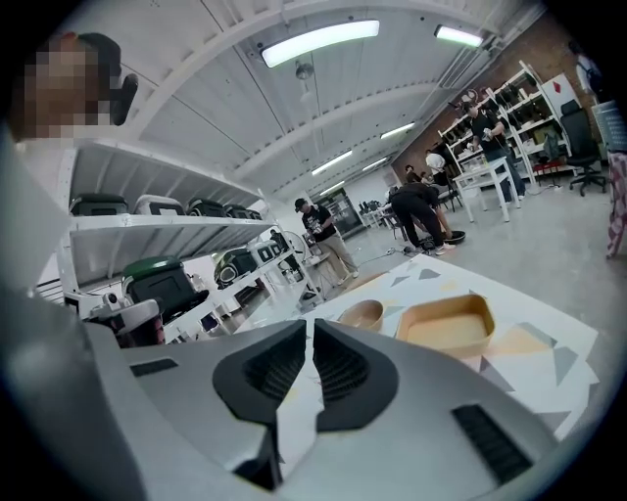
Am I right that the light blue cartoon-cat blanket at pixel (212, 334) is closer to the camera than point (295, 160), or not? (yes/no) Not in frame
Which has the lower depth value, point (273, 289) or the round tan bowl at pixel (361, 315)? The round tan bowl at pixel (361, 315)
